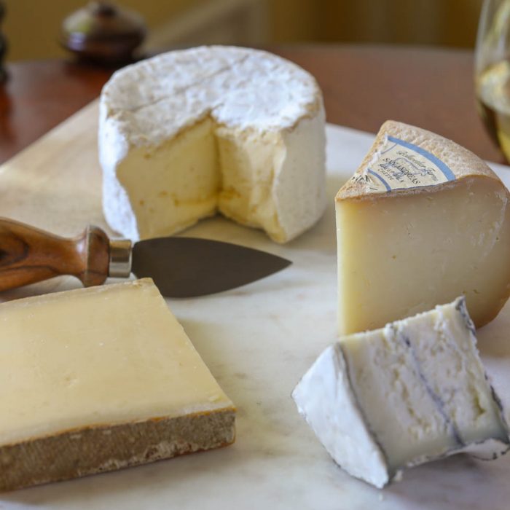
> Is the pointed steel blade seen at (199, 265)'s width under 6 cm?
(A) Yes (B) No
(A) Yes
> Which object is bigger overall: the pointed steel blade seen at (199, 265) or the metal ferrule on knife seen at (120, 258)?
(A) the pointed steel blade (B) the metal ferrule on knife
(A) the pointed steel blade
